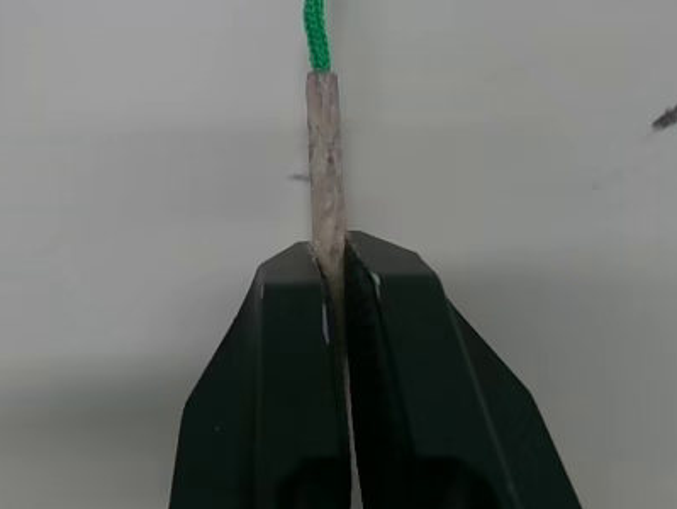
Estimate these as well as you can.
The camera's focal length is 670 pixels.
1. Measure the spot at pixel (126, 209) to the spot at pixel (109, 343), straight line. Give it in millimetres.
Approximately 22mm.
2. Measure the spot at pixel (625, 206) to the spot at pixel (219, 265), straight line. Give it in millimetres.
Approximately 70mm.
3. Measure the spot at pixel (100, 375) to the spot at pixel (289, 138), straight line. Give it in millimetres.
Approximately 49mm.
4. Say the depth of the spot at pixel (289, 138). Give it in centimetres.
Looks like 11.1cm.
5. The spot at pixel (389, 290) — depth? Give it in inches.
Close to 3.0in.
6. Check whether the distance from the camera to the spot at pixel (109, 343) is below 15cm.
yep
